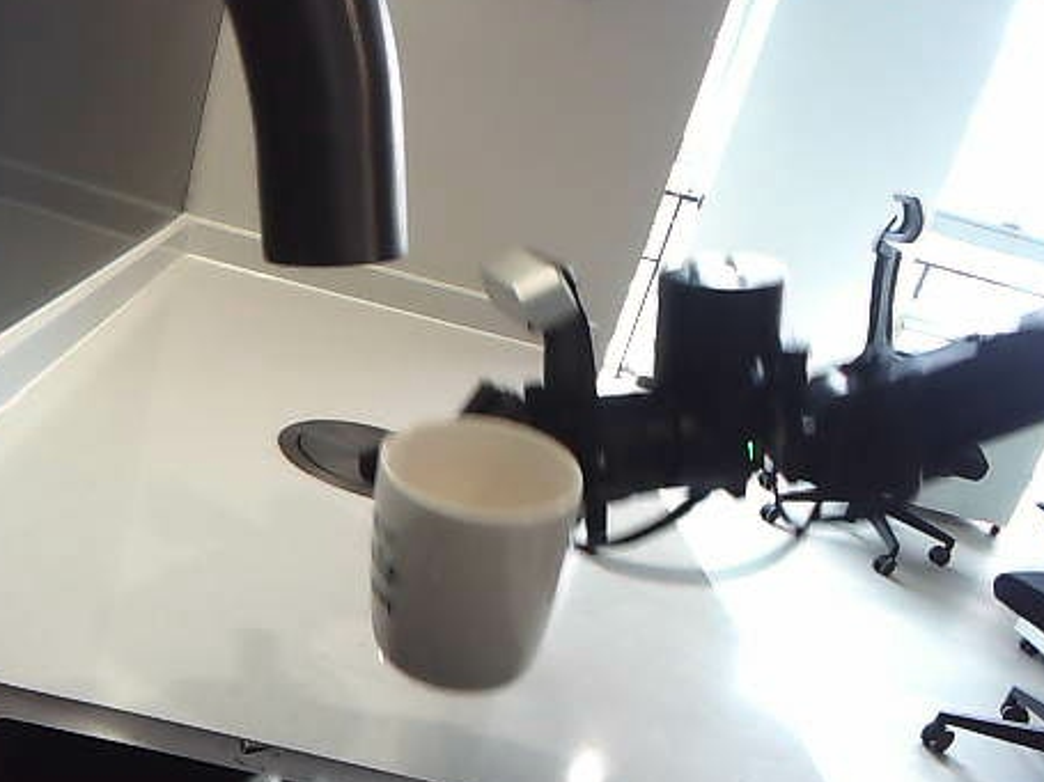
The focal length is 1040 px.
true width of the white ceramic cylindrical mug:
7.8 cm.
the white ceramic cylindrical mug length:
12.2 cm.
